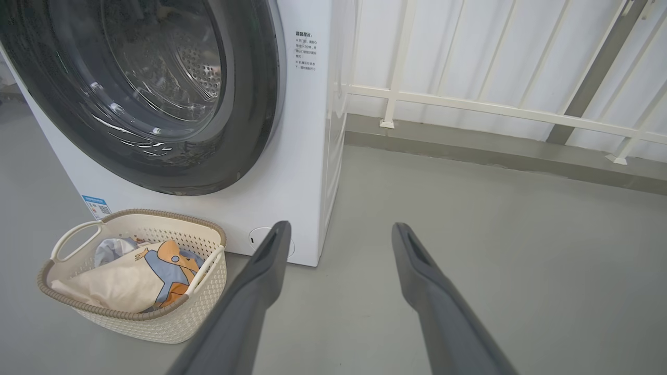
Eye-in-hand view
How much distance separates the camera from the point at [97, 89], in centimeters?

42.6 cm or so.

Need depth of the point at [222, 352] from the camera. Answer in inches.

Roughly 2.0 in from the viewpoint.

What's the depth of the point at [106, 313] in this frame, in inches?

Approximately 14.1 in.

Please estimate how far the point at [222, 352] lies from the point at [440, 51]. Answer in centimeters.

124.3 cm or so.

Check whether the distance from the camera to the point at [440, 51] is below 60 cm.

No.

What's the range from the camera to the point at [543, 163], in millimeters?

Roughly 1076 mm.

